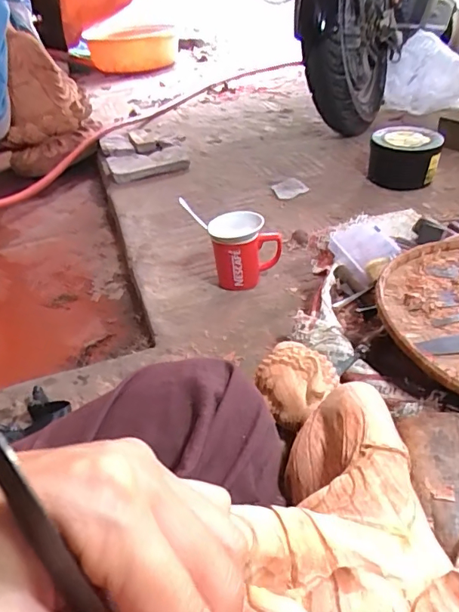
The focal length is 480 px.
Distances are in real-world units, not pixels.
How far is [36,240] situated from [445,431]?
100.7cm

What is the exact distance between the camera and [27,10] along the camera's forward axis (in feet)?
4.593

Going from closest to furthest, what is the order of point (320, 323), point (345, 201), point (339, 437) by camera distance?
1. point (339, 437)
2. point (320, 323)
3. point (345, 201)

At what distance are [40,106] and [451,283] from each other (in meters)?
1.356

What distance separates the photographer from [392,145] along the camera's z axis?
3.484 feet

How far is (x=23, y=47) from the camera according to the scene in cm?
139.9

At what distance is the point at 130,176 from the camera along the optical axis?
1.267 meters

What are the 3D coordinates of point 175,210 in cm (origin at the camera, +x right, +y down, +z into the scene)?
(-12.0, -21.2, 107.4)

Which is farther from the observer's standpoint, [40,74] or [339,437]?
[40,74]

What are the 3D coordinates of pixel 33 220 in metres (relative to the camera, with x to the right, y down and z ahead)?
(-0.506, -0.221, 1.248)

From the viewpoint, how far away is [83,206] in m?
1.296

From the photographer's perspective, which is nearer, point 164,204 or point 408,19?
point 164,204

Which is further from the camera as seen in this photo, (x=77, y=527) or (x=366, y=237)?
(x=366, y=237)

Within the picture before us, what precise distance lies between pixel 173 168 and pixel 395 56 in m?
0.775

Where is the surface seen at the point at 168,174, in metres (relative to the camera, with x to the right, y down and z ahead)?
(-0.157, -0.338, 1.247)

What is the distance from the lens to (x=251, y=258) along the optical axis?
2.520 ft

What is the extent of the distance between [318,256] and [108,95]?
1.943 metres

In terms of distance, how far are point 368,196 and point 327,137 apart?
443 mm

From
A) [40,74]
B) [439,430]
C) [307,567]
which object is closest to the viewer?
[307,567]

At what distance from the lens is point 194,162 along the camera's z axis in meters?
1.364

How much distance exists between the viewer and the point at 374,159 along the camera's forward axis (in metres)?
1.070

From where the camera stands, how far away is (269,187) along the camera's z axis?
1125 millimetres

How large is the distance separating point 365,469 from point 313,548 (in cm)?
7.8
